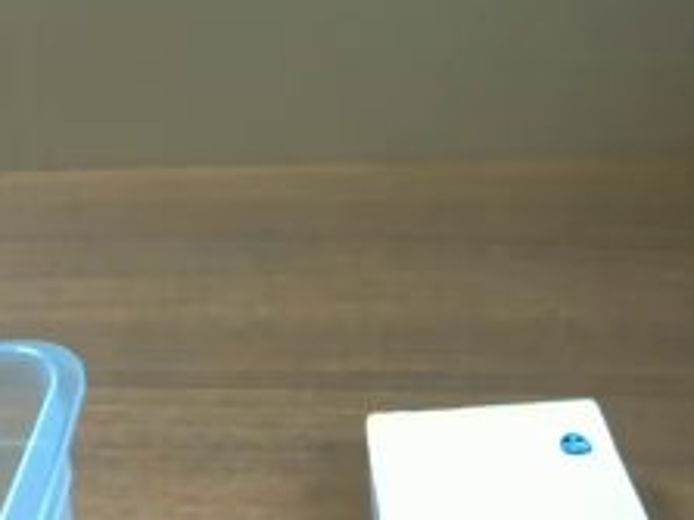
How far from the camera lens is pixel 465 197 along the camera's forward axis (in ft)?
1.933

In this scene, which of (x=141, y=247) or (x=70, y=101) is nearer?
(x=141, y=247)

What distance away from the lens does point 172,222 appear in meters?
0.573

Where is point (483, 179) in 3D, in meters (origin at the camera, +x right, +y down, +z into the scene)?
(0.081, -0.049, 0.609)

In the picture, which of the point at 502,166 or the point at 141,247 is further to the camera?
the point at 502,166

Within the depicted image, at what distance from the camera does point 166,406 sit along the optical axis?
0.427 m

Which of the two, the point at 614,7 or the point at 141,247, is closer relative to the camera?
the point at 141,247

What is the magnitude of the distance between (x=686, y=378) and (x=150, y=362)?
0.752 feet

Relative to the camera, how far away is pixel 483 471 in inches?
13.13

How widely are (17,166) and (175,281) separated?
18.9 cm

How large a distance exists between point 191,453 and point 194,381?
1.86 inches

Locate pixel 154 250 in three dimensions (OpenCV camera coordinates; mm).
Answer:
(-105, -6, 544)

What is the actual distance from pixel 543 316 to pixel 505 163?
16.9cm

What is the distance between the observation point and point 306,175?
621 mm

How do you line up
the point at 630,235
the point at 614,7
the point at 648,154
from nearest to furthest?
the point at 630,235 → the point at 614,7 → the point at 648,154

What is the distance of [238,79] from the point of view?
607 millimetres

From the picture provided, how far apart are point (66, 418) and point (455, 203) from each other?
0.353m

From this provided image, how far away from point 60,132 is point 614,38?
0.343m

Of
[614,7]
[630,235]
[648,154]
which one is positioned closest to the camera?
[630,235]

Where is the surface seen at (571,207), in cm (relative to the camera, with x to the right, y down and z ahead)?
(12.4, -3.1, 57.4)

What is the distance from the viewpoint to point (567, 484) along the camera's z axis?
12.87 inches

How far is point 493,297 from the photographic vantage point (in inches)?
19.46

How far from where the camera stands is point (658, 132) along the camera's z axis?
630mm
